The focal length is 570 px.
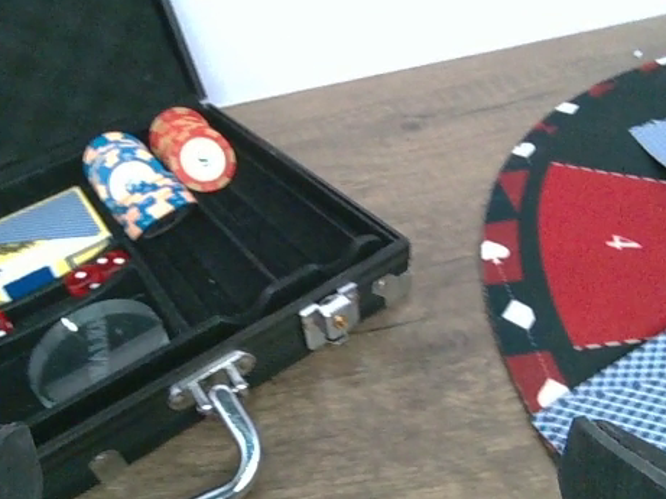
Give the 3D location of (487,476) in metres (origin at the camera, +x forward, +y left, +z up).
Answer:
(0.196, -0.053, -0.078)

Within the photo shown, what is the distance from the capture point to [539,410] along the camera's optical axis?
21.1 centimetres

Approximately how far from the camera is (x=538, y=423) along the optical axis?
0.21 metres

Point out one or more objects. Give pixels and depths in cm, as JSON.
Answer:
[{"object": "card deck", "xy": [16, 255], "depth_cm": 28.6}]

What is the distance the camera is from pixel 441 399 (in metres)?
0.22

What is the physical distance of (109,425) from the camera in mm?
194

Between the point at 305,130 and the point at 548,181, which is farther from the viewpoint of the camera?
the point at 305,130

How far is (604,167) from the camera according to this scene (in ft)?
1.05

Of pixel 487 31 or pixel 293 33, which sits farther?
pixel 487 31

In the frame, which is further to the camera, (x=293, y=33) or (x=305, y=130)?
(x=293, y=33)

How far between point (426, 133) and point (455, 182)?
0.06 m

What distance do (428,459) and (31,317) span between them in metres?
0.20

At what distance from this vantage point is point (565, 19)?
482 millimetres

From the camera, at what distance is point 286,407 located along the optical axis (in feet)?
0.74

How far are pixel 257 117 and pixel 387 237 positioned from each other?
0.704 feet

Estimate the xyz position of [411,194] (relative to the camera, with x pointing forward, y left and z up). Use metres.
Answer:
(0.327, -0.044, 0.031)

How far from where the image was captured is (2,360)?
0.819ft

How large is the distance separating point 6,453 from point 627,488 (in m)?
0.09
